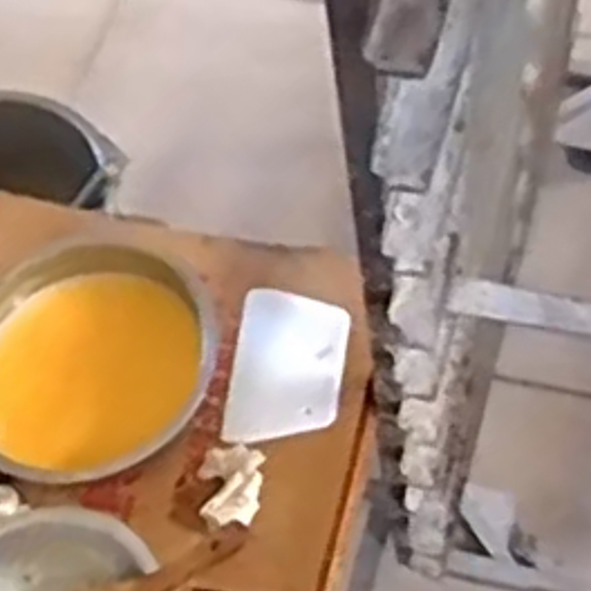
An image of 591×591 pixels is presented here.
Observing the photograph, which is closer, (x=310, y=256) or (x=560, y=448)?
(x=310, y=256)

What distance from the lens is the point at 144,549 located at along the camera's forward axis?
100.6cm

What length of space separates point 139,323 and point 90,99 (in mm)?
1035

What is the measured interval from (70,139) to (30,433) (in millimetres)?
644

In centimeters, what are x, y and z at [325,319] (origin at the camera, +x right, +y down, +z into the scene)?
(2.7, 2.1, 113.3)

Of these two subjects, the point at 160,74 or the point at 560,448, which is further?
the point at 160,74

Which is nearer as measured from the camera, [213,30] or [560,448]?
[560,448]

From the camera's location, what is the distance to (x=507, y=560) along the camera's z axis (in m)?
1.450

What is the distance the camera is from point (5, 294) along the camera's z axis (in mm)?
1099

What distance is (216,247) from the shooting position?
3.888 ft

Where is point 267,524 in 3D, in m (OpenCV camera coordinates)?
(-0.024, 0.196, 1.076)

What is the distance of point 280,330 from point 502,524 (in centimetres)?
49.7

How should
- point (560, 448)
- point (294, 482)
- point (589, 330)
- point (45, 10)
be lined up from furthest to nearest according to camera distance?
1. point (45, 10)
2. point (560, 448)
3. point (294, 482)
4. point (589, 330)

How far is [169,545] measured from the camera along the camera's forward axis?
1.040 meters

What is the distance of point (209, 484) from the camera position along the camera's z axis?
3.538ft

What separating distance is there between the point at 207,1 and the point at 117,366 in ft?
3.456

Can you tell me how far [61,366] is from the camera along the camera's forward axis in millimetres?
1064

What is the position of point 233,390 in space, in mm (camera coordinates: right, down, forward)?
(-55, 84, 1124)

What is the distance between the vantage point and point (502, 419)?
163.8cm

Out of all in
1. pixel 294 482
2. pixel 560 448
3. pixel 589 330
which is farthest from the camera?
pixel 560 448

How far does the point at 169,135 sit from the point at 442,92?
1282 millimetres

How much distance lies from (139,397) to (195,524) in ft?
0.386

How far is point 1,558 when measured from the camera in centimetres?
99.8
